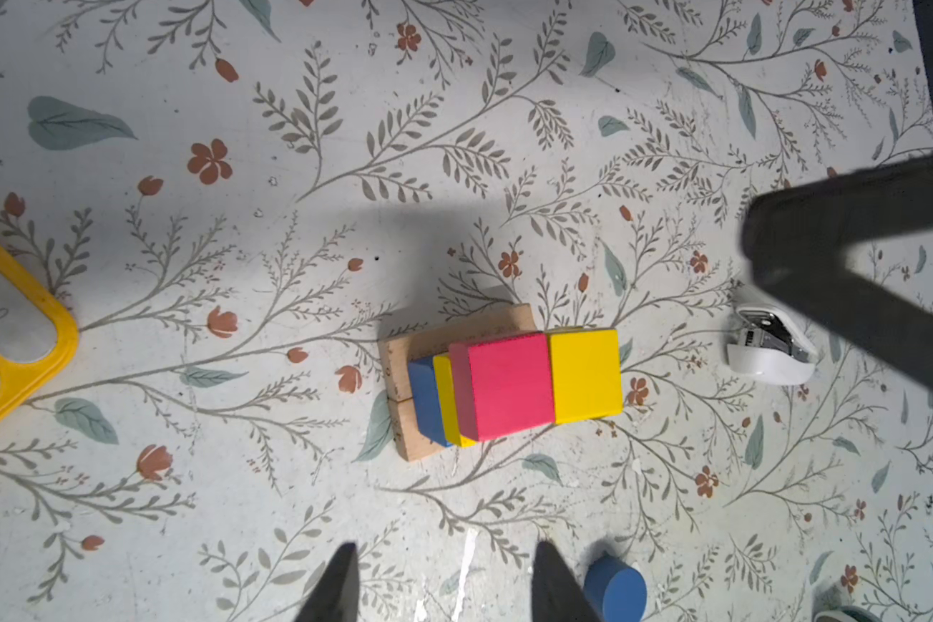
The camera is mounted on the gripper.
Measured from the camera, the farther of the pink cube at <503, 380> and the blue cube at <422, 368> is the blue cube.
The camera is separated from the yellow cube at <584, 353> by 17.1 cm.
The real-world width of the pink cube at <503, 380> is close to 3.3 cm.
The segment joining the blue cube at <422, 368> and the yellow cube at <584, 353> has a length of 6.2 cm.
